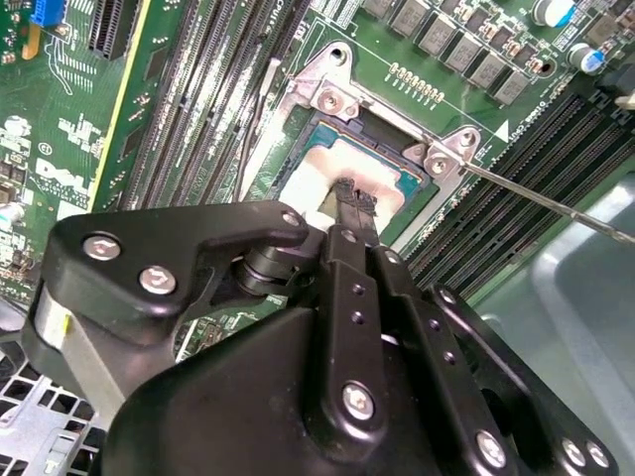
Distance, the point at (262, 285) to the thin metal locking lever located at (555, 206)? Give it in cm. About 8.3 centimetres, straight-line.
What's the depth of the thin metal locking lever located at (555, 206) in this frame? Give it in cm. Estimated at 10.6 centimetres.
How far away does the point at (537, 273) sit from the point where this was shot? Give it in cm. Its depth is about 17.2 centimetres.
i need the depth for the point at (476, 227)
Give it in cm. Roughly 16.4 centimetres.
Report the point-to-point distance between the point at (292, 58) and the point at (537, 273). Give it in cm. It's about 13.6 centimetres.
